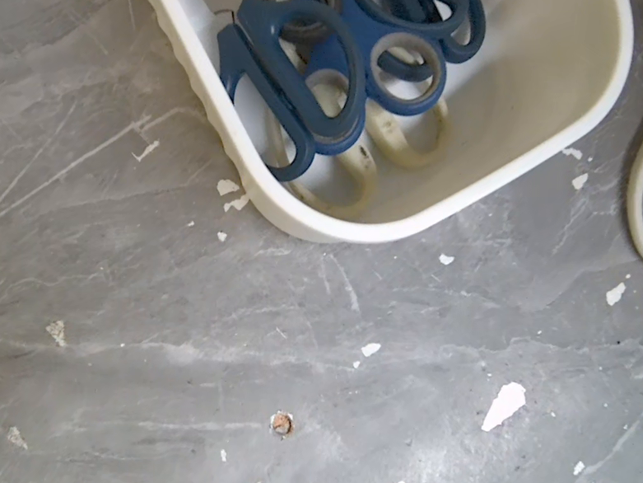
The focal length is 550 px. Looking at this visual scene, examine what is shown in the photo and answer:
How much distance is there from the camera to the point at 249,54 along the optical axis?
235mm

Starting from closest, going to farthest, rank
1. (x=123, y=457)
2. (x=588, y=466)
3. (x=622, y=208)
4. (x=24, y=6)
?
(x=123, y=457) → (x=24, y=6) → (x=588, y=466) → (x=622, y=208)

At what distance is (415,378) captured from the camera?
25.3 cm

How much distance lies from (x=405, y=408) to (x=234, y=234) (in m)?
0.105

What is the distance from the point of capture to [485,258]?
0.897ft

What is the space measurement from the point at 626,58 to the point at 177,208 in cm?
18.0

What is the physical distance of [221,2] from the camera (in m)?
0.246

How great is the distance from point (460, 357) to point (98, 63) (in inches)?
8.10

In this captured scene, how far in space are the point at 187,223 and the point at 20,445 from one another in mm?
111

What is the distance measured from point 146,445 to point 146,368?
0.030m

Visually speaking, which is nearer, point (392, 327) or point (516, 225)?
point (392, 327)

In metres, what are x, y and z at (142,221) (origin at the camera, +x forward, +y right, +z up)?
(0.235, -0.079, 0.008)

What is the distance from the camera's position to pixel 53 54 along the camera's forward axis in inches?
9.41

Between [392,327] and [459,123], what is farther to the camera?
[459,123]

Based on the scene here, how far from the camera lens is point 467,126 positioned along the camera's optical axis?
11.08 inches

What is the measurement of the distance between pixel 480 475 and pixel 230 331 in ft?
0.413

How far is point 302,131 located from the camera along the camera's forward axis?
0.748ft

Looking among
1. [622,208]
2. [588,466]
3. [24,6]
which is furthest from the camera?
[622,208]

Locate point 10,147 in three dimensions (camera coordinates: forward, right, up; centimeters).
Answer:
(22.6, -13.6, 3.8)

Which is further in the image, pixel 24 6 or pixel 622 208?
pixel 622 208

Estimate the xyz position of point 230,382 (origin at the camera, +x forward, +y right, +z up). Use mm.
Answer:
(232, -40, -57)

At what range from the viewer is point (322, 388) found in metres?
0.242

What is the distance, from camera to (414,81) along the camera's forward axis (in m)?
0.264
